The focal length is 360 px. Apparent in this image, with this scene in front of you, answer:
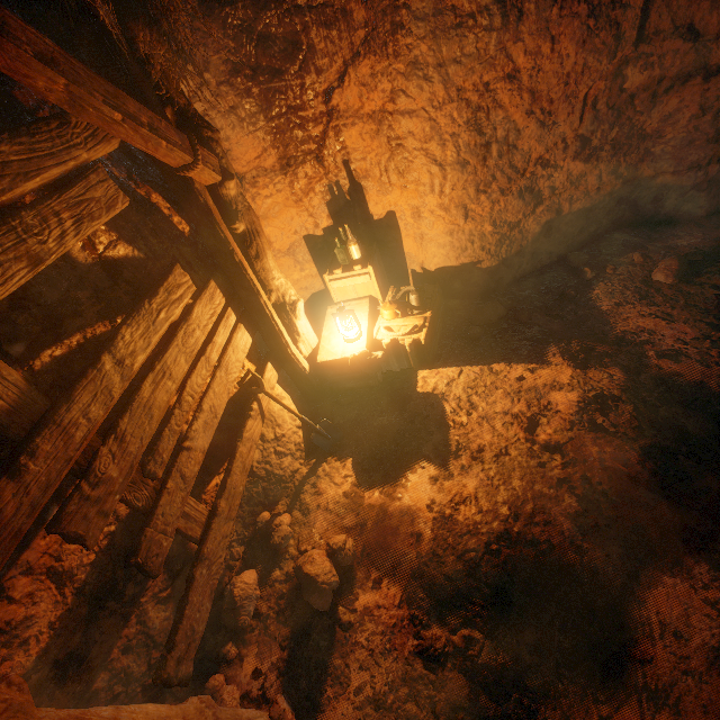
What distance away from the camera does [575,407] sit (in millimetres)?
3314

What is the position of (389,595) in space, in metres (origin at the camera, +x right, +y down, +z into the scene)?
(0.24, 1.92, 2.93)

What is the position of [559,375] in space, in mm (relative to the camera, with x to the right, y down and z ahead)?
(2013, 153, 3629)

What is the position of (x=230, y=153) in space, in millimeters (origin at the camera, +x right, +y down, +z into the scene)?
(-1531, -2433, 4242)

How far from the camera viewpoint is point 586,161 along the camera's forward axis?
4320 mm

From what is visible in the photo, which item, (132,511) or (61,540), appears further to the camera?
(132,511)

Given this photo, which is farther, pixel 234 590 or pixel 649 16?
pixel 649 16

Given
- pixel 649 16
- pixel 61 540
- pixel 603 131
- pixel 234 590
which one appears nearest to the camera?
pixel 61 540

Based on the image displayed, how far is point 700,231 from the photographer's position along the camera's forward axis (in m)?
4.66

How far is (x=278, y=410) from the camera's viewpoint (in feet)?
12.5

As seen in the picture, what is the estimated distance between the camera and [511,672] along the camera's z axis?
2.38 metres

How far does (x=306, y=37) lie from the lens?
369 cm

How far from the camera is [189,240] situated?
3141 millimetres

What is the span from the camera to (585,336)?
404cm

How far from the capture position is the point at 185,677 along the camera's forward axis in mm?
2137

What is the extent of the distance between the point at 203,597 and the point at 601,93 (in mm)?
5836

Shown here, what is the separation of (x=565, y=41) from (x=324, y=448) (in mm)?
4634

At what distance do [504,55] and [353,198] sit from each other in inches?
85.0

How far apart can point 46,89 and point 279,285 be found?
2231mm

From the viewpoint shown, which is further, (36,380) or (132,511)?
(132,511)

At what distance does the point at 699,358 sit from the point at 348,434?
3583 mm

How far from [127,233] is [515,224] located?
4317 mm

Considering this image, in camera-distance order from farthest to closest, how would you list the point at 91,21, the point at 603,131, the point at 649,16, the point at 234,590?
the point at 603,131 > the point at 649,16 > the point at 234,590 > the point at 91,21
